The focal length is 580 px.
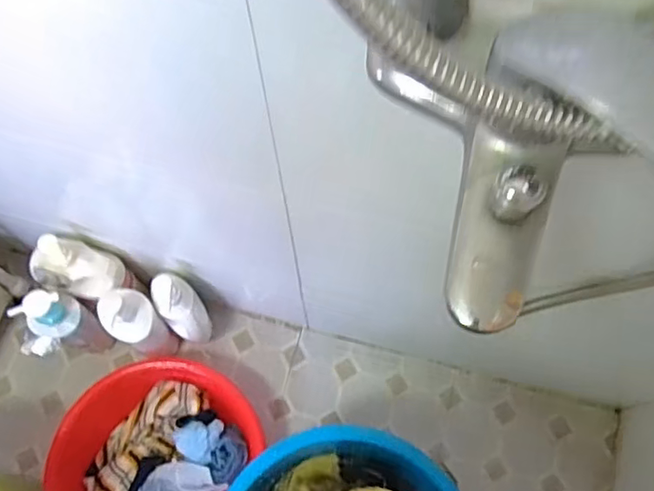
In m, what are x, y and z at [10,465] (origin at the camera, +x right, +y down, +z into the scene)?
(-0.557, 0.387, 1.029)

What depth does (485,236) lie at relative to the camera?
25.8 centimetres

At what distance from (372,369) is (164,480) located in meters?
0.40

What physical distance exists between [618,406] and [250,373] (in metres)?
0.66

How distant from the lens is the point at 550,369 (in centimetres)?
104.2

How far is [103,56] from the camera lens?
875 millimetres

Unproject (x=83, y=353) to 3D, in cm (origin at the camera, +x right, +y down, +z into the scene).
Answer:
(-44.8, 19.9, 107.3)

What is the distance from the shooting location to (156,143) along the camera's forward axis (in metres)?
0.96

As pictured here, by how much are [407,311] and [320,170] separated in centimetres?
31.2

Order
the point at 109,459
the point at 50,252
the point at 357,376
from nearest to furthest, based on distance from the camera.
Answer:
the point at 50,252, the point at 109,459, the point at 357,376

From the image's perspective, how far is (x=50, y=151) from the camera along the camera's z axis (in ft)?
2.91

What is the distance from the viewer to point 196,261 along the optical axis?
41.06 inches

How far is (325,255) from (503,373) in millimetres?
390

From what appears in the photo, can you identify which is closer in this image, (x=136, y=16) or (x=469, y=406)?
(x=136, y=16)

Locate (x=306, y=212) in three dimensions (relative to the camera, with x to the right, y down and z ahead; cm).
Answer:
(-3.7, -6.0, 107.0)

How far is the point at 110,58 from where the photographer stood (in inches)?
34.66

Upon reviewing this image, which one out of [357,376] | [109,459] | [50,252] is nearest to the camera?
[50,252]

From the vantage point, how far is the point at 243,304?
43.07 inches

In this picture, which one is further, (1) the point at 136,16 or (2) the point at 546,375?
(2) the point at 546,375

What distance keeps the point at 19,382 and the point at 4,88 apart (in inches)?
21.04

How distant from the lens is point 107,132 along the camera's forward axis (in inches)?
36.07

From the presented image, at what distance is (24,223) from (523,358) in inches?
34.68

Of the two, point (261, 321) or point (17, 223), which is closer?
point (17, 223)
